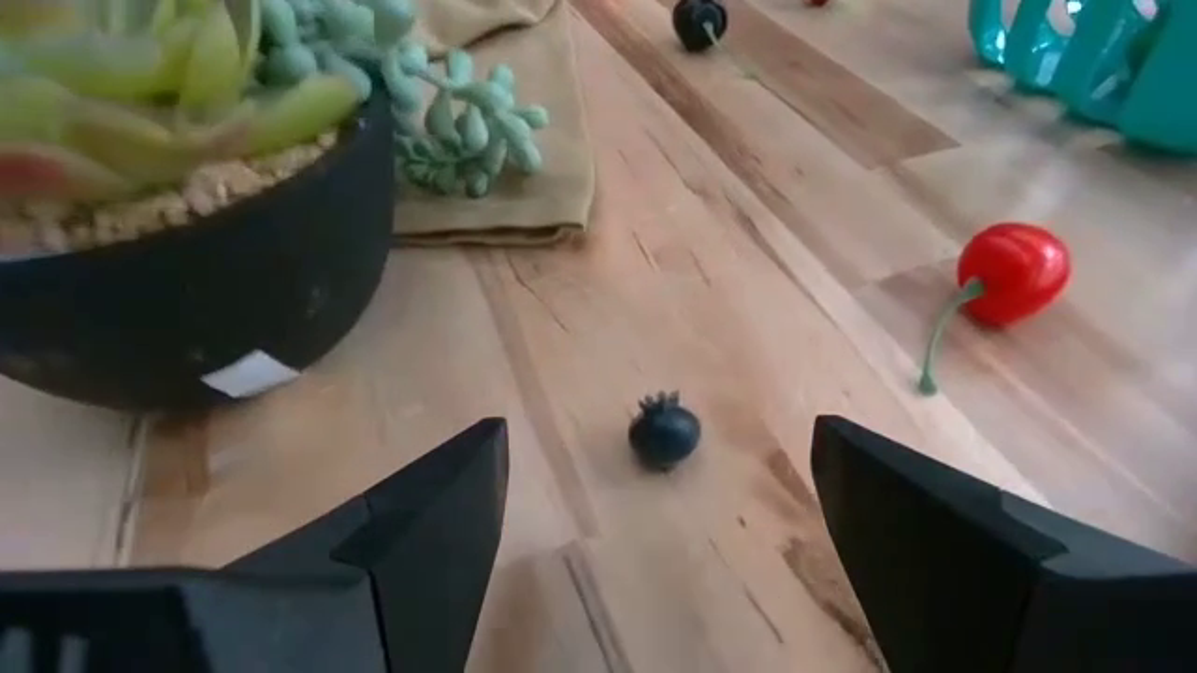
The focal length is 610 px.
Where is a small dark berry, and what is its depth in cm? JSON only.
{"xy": [664, 430], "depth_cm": 12.6}
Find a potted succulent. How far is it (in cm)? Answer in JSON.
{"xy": [189, 281], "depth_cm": 10.1}
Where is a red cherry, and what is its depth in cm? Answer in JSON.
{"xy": [1010, 272], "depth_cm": 14.8}
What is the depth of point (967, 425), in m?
0.137
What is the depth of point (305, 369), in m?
0.151
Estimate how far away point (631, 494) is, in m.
0.127
